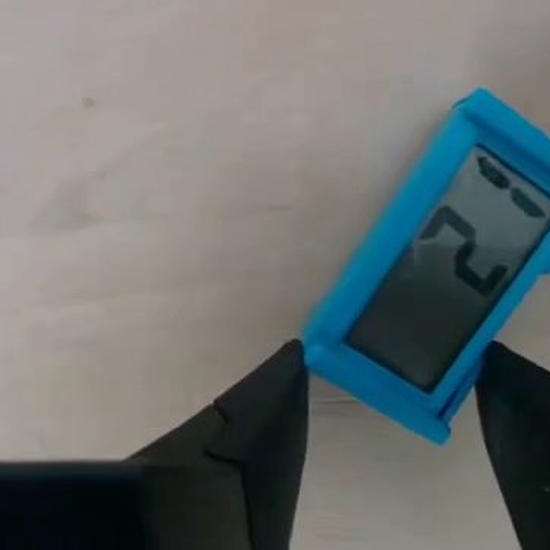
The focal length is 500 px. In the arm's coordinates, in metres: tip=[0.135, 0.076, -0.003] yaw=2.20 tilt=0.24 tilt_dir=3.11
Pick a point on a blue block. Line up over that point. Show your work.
Blue block: pixel (459, 265)
Going straight down, the gripper lands at: (392, 362)
Offset right in the image ≈ 0.010 m
Offset up in the image ≈ 0.022 m
Image right, in the arm's axes = (cos(yaw), sin(yaw)) = (cos(2.20), sin(2.20)) = (-0.589, 0.808)
Image up, in the arm's axes = (-sin(yaw), cos(yaw)) = (-0.808, -0.589)
Move = offset right × image right + offset up × image up = 0.010 × (-0.589, 0.808) + 0.022 × (-0.808, -0.589) = (-0.024, -0.005) m
Goal = tip + move = (0.135, 0.076) + (-0.024, -0.005) = (0.111, 0.071) m
Distance to move = √((-0.024)² + (-0.005)²) = 0.025 m
Lined up already (within 0.02 m)? 0.025 ≥ 0.02, so no
